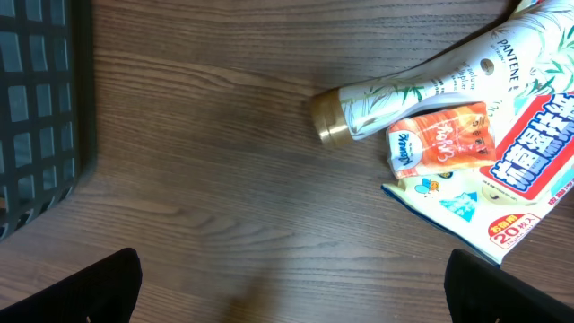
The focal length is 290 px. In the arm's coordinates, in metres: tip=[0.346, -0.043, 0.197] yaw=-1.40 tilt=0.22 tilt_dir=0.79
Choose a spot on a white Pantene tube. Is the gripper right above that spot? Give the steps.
White Pantene tube: pixel (513, 64)
Spot straight below the gripper: (313, 140)
Gap right in the image ~ 0.137 m
Gap up in the image ~ 0.072 m
Image right, in the arm's axes = (cos(yaw), sin(yaw)) = (cos(-1.40), sin(-1.40)) = (0.170, -0.985)
Image up, in the arm's axes = (-sin(yaw), cos(yaw)) = (0.985, 0.170)
Move = gap right * image right + gap up * image up = 0.137 * (0.170, -0.985) + 0.072 * (0.985, 0.170) = (0.094, -0.123) m
Goal = tip + move = (0.346, -0.043) + (0.094, -0.123) = (0.440, -0.166) m
Distance to move = sqrt(0.094**2 + (-0.123)**2) = 0.155 m
Lined up (within 0.02 m)? 0.155 >= 0.02, so no
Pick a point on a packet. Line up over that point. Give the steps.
Packet: pixel (441, 142)
Spot straight below the gripper: (313, 140)
Gap right in the image ~ 0.105 m
Gap up in the image ~ 0.012 m
Image right, in the arm's axes = (cos(yaw), sin(yaw)) = (cos(-1.40), sin(-1.40)) = (0.170, -0.985)
Image up, in the arm's axes = (-sin(yaw), cos(yaw)) = (0.985, 0.170)
Move = gap right * image right + gap up * image up = 0.105 * (0.170, -0.985) + 0.012 * (0.985, 0.170) = (0.030, -0.101) m
Goal = tip + move = (0.346, -0.043) + (0.030, -0.101) = (0.376, -0.144) m
Distance to move = sqrt(0.030**2 + (-0.101)**2) = 0.105 m
Lined up before moving (within 0.02 m)? 0.105 >= 0.02, so no
